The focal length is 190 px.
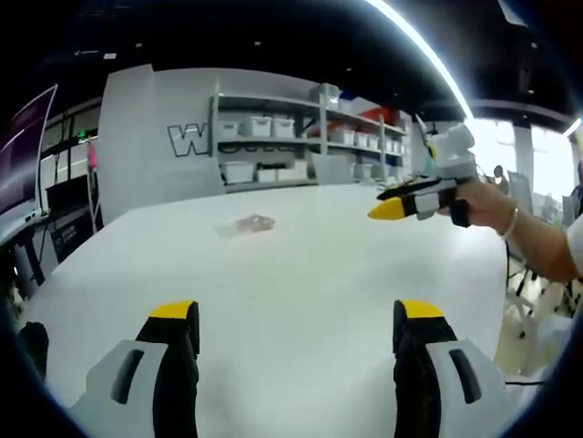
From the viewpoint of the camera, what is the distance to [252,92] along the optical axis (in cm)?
233.5

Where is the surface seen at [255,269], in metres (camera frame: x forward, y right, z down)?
(0.274, -0.060, 0.073)

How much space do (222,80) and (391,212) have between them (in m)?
2.969

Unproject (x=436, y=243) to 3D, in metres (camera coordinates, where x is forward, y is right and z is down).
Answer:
(0.327, 0.299, 0.049)

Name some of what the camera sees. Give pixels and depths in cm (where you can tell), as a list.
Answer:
- white table (301, 274): 26.2 cm
- small clear resealable bag (248, 224)

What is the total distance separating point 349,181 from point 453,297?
178.6cm

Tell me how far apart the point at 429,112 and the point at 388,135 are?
1.721 m

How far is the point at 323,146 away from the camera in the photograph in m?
2.499

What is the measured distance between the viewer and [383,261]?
281mm

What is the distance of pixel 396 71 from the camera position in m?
2.521

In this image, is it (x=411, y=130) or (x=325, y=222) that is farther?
(x=411, y=130)

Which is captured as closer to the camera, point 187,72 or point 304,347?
point 304,347

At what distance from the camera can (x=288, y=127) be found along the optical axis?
7.222 feet

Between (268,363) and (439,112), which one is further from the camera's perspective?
(439,112)

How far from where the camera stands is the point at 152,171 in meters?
1.940

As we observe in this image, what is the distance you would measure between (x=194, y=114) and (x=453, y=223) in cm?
281.0

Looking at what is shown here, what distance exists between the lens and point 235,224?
19.21 inches

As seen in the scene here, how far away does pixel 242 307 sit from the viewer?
19.2 centimetres
